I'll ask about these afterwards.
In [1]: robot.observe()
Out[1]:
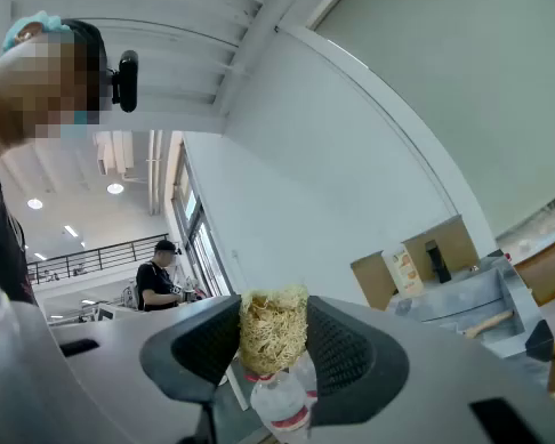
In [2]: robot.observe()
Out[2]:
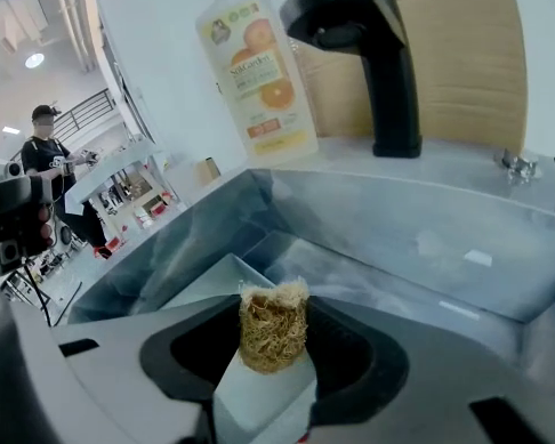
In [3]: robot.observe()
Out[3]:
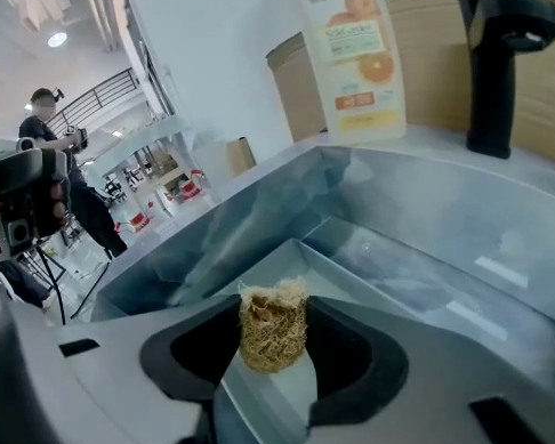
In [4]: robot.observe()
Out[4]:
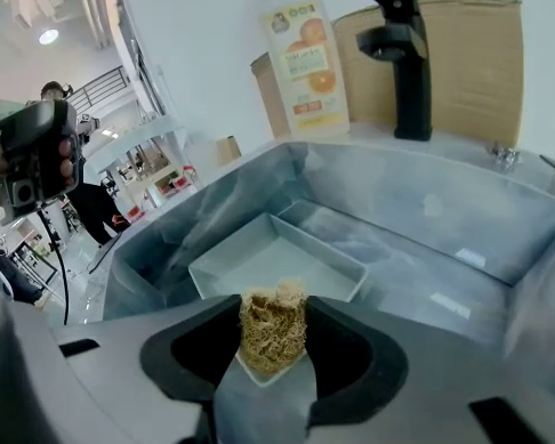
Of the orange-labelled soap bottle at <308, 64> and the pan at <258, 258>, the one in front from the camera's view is the orange-labelled soap bottle.
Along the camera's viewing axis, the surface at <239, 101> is 58.9 centimeters out.
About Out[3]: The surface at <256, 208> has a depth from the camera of 20.9 centimeters.
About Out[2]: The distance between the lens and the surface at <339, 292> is 19.9 centimeters.
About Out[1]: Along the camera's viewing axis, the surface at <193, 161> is 270.8 centimeters out.
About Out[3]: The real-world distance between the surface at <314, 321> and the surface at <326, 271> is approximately 12.5 centimeters.
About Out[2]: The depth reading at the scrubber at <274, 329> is 9.1 centimeters.
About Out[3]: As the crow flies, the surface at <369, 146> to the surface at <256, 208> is 15.3 centimeters.
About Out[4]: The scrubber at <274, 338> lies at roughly 8.8 centimeters from the camera.
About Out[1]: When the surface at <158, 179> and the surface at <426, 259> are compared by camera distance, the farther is the surface at <158, 179>.
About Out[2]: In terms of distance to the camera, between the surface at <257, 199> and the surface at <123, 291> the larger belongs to the surface at <257, 199>.
